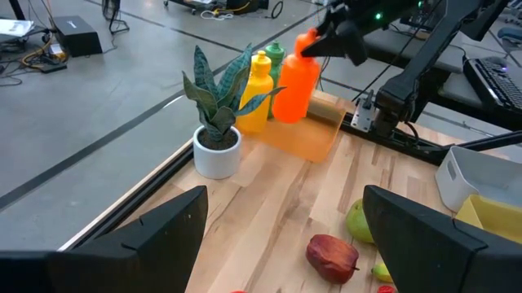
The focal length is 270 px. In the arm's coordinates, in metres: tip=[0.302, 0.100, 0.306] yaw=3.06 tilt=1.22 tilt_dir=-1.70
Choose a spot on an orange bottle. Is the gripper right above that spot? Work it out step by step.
Orange bottle: at (295, 77)
Where the gripper would land: below the picture
Gap right in the picture ≈ 0.068 m
Gap up in the picture ≈ 0.397 m
Picture right, in the arm's axes = (cos(yaw), sin(yaw)) = (cos(3.06), sin(3.06)) = (-0.997, 0.082)
Picture up, in the arm's axes = (-sin(yaw), cos(yaw)) = (-0.082, -0.997)
Move = gap right · picture right + gap up · picture up = 0.068 · (-0.997, 0.082) + 0.397 · (-0.082, -0.997) = (-0.100, -0.390) m
Target = tip + move = (0.302, 0.100) + (-0.100, -0.390) = (0.202, -0.290) m
Distance to move = √((-0.100)² + (-0.390)²) = 0.403 m
Lined up (within 0.02 m)? 0.403 ≥ 0.02, so no
